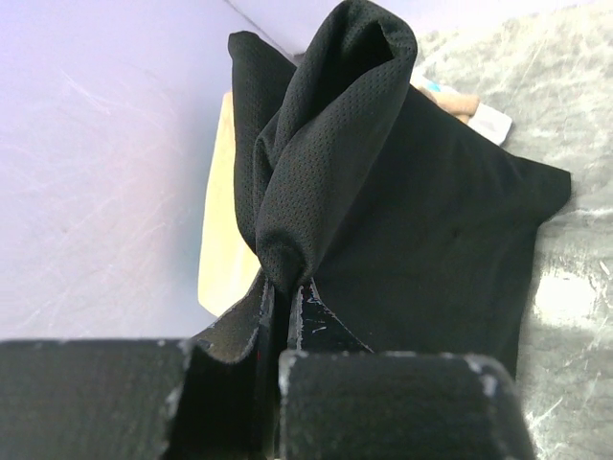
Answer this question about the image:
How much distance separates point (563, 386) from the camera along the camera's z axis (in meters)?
0.248

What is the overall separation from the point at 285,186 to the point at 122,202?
0.285 meters

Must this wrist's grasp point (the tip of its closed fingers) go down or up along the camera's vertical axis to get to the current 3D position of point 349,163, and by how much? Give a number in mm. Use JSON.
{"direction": "up", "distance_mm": 40}

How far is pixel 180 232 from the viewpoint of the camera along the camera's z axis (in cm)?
39.7

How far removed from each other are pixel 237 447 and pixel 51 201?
0.322 meters

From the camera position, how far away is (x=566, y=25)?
283 millimetres

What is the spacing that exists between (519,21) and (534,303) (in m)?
0.228

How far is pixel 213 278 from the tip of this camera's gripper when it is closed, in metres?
0.233

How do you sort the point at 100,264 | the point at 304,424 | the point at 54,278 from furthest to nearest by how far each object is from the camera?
the point at 100,264 → the point at 54,278 → the point at 304,424

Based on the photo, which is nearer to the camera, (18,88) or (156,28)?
(18,88)

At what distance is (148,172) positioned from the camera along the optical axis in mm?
363

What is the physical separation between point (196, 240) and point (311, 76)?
12.91 inches

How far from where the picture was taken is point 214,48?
399 mm

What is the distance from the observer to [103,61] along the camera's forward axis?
321mm

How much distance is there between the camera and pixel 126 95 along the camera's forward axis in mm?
339

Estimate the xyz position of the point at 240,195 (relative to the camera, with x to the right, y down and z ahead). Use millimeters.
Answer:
(-22, -13, 128)

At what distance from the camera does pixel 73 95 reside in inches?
12.10

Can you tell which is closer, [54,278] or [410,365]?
[410,365]

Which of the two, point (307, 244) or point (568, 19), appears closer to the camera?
point (307, 244)

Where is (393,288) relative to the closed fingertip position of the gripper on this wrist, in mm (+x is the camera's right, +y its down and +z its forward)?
(45, 7, 17)

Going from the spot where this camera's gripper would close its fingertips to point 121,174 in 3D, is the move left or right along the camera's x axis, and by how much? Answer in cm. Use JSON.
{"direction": "left", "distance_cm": 16.4}

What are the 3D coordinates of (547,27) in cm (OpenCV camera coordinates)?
(19.0, -16.1, 29.1)

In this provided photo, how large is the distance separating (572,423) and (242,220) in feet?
0.855

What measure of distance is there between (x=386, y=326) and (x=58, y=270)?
0.945 feet

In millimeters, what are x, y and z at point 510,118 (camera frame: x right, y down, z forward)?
(159, -89, 289)

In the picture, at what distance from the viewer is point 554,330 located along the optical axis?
25.6cm

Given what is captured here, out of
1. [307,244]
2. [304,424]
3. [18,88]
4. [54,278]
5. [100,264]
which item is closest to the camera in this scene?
[304,424]
